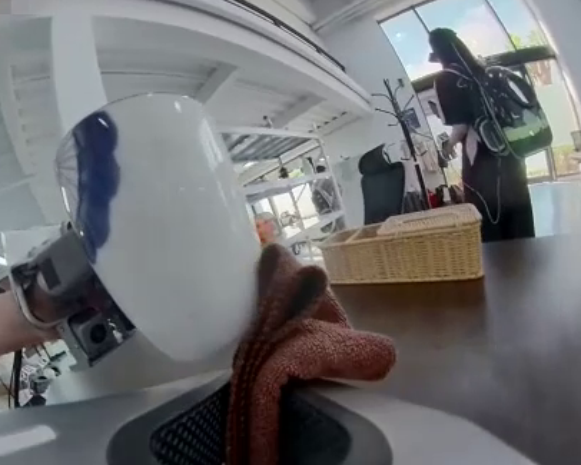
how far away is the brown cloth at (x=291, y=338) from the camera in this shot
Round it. 0.08 m.
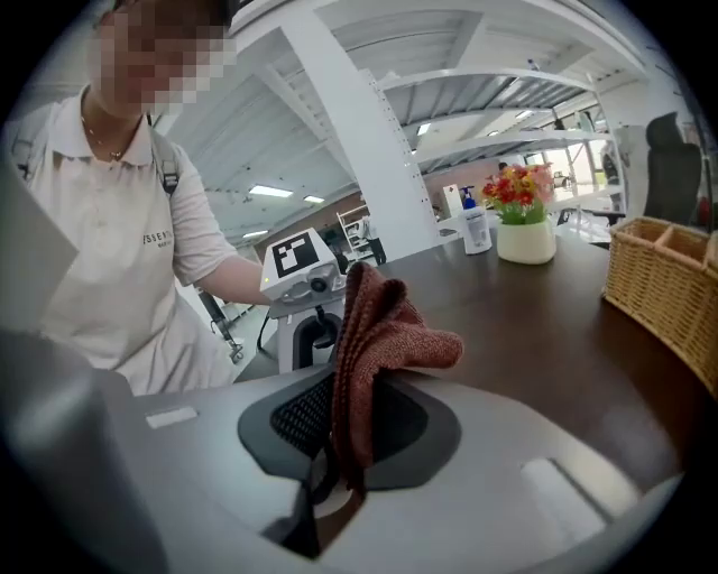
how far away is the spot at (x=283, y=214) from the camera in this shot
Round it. 4.37 m.
